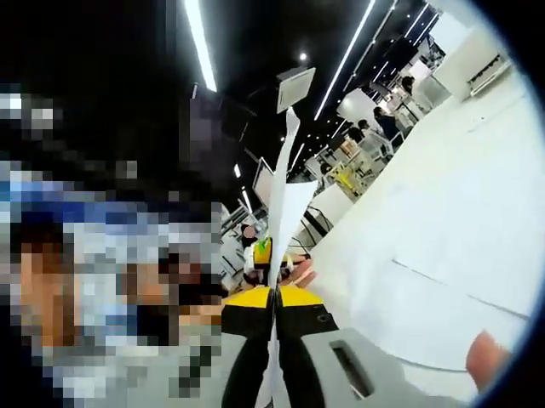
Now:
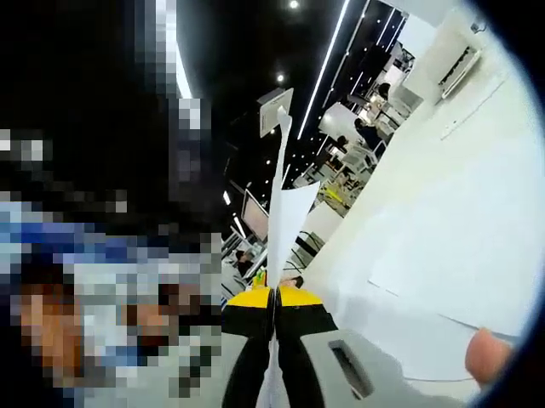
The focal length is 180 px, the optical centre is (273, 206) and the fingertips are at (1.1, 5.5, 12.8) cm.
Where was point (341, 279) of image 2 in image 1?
[352, 259]
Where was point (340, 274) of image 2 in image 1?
[351, 255]
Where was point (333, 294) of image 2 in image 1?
[345, 275]
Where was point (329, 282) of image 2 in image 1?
[339, 262]
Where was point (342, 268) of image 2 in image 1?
[354, 249]
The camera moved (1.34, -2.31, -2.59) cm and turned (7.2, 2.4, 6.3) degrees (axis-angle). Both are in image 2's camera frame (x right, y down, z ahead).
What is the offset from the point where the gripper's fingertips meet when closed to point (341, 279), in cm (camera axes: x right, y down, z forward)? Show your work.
Match in image 1: (352, 259)
Lens distortion: too large to triangulate
Depth ≈ 30.7 cm
Right of the camera ≈ 13.0 cm
Down from the camera ≈ 14.1 cm
Offset = (right, down, depth) − fingertips = (13.0, 14.1, 30.7) − (1.1, 5.5, 12.8) = (11.9, 8.6, 17.9) cm
Between the fingers? no
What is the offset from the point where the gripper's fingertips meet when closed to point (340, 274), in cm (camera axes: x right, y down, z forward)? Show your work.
Match in image 1: (351, 255)
Lens distortion: too large to triangulate
Depth ≈ 32.5 cm
Right of the camera ≈ 13.5 cm
Down from the camera ≈ 13.9 cm
Offset = (right, down, depth) − fingertips = (13.5, 13.9, 32.5) − (1.1, 5.5, 12.8) = (12.4, 8.4, 19.7) cm
Between the fingers? no
